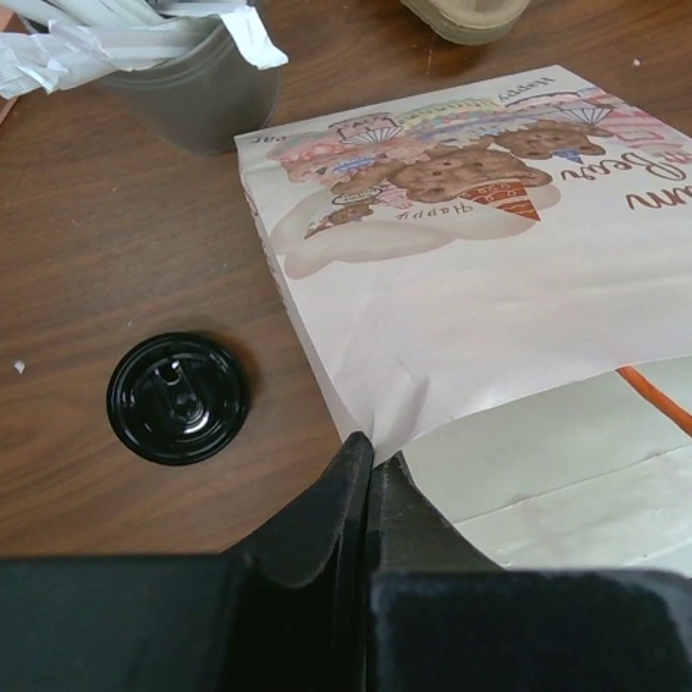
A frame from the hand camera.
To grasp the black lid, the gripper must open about 0.088 meters.
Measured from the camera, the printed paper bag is 0.188 meters away.
